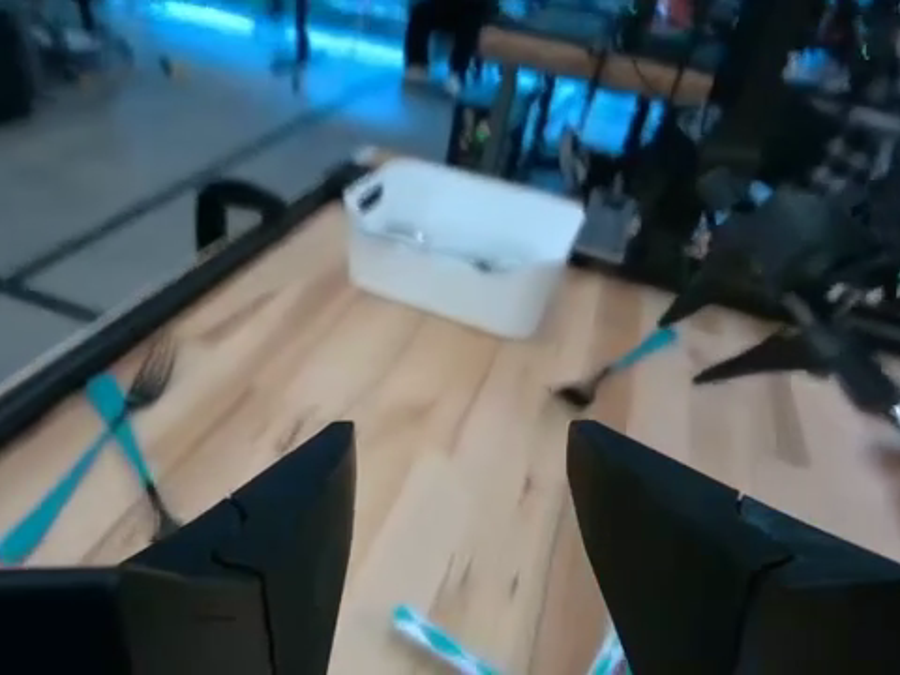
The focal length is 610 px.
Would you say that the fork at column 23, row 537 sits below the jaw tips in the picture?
yes
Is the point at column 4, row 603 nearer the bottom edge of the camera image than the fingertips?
yes
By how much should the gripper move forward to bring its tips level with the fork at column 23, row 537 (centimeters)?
16.5 centimeters
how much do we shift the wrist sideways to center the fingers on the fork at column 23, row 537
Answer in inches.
8.4 inches to the left
